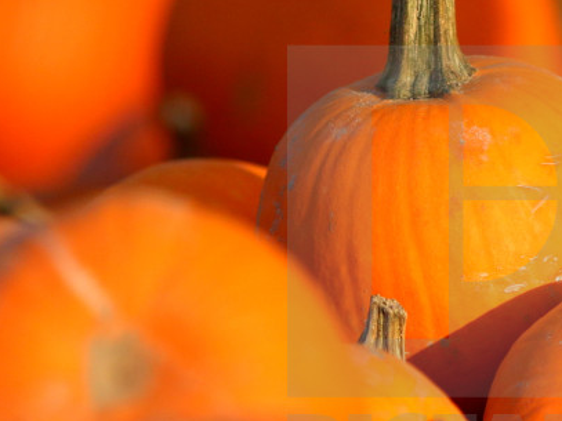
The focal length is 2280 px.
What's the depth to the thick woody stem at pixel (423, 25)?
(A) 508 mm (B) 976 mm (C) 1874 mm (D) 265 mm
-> (B) 976 mm
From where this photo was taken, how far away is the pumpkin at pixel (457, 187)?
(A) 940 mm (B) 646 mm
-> (A) 940 mm
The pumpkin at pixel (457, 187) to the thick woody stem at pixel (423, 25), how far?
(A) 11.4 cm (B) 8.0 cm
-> (B) 8.0 cm
